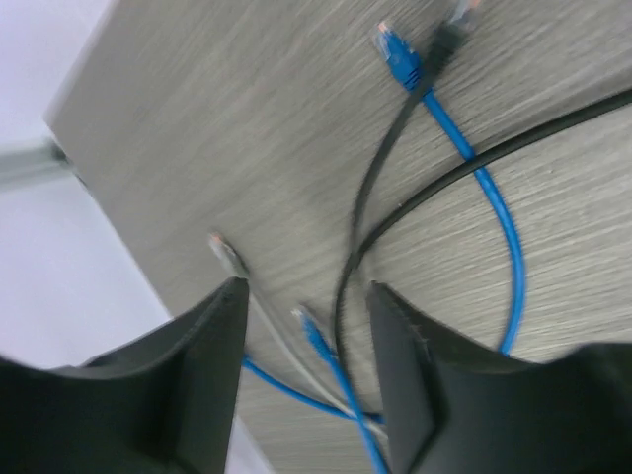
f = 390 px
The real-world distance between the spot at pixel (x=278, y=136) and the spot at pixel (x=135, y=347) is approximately 19 centimetres.
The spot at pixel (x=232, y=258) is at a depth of 31 centimetres.
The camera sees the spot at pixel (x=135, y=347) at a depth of 8 centimetres.
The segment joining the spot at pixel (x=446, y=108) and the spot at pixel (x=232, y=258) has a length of 20 centimetres.
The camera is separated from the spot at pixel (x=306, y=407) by 34 centimetres.
